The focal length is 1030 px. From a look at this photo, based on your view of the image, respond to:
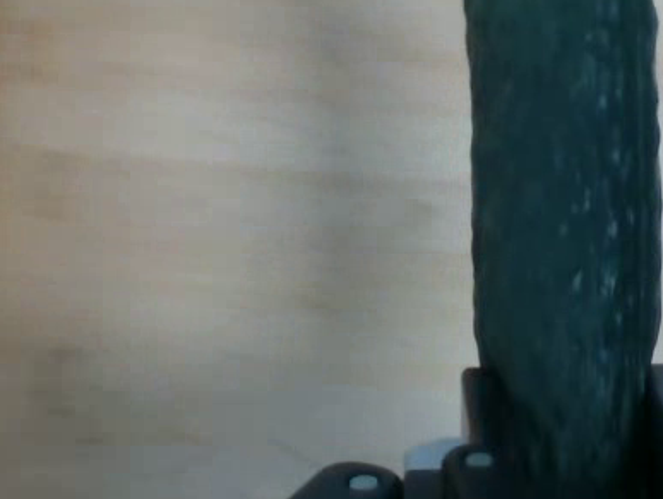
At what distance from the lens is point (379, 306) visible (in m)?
0.348

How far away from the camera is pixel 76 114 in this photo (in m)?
0.378

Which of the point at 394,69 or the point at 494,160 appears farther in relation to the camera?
the point at 394,69

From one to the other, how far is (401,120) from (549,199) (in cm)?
19.4

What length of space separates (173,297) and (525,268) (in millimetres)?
194

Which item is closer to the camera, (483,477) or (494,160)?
(483,477)

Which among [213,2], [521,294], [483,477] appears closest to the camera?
[483,477]

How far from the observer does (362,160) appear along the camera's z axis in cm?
36.6

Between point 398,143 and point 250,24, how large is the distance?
7.0cm

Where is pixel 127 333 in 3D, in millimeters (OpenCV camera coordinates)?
(-68, 28, 351)

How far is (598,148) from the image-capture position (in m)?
0.180

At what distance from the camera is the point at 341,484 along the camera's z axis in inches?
5.73

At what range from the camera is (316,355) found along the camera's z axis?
0.344 m

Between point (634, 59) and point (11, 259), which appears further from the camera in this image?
point (11, 259)

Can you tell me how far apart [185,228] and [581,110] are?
0.205m

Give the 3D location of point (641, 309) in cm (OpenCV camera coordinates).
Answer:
(5.5, 1.1, 18.0)

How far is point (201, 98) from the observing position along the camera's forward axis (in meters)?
0.377

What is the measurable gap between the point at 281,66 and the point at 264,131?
2.6 centimetres

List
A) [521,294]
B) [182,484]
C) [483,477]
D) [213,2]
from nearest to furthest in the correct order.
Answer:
[483,477]
[521,294]
[182,484]
[213,2]

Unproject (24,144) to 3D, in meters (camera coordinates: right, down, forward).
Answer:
(-0.106, -0.036, 0.375)

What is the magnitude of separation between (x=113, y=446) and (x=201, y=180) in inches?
3.76

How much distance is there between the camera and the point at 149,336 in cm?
35.0

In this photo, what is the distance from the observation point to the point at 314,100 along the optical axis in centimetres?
37.4
